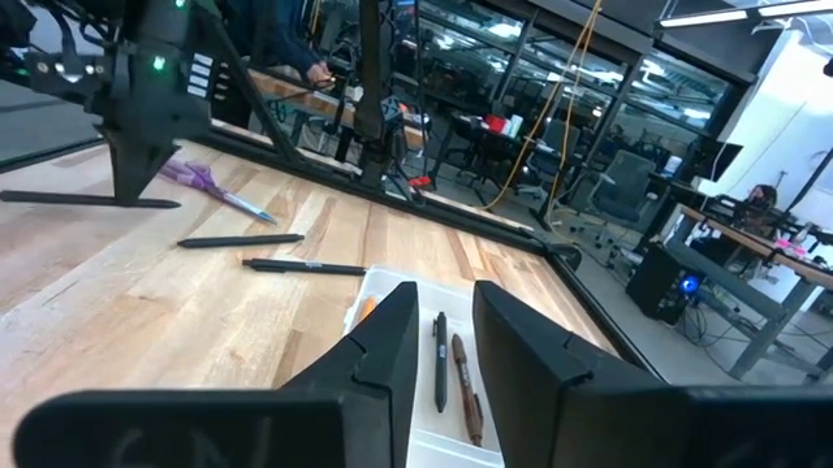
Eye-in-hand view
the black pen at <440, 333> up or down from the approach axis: Down.
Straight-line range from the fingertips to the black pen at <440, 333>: 34cm.
